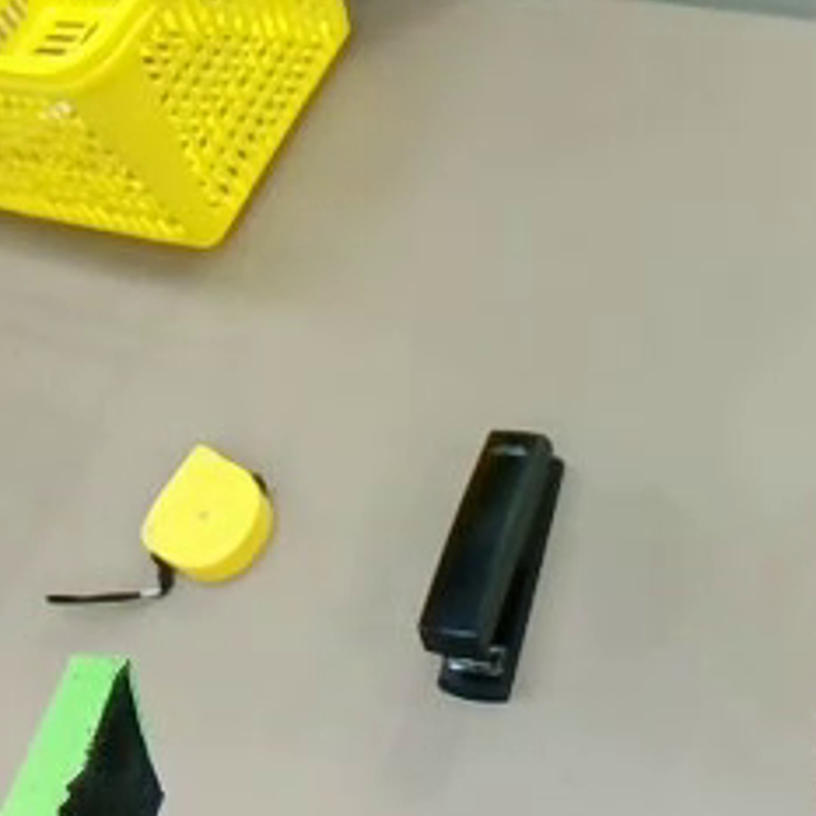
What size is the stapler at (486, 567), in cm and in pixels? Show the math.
Physical size ≈ 12.1 cm
Opposite edges: (455, 696), (519, 431)
Size in pixels = √((519 - 455)² + (696 - 431)²) = 273 px
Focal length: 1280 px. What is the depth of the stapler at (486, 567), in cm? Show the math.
Distance from the camera = focal length × physical size / size in pixels = 1280 × 12.1 / 273 = 56.7 cm
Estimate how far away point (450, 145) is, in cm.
73.6
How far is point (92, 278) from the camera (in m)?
0.75
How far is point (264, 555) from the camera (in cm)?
60.9
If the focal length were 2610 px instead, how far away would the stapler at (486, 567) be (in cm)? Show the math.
Distance from the camera = focal length × physical size / size in pixels = 2610 × 12.1 / 273 = 115.7 cm
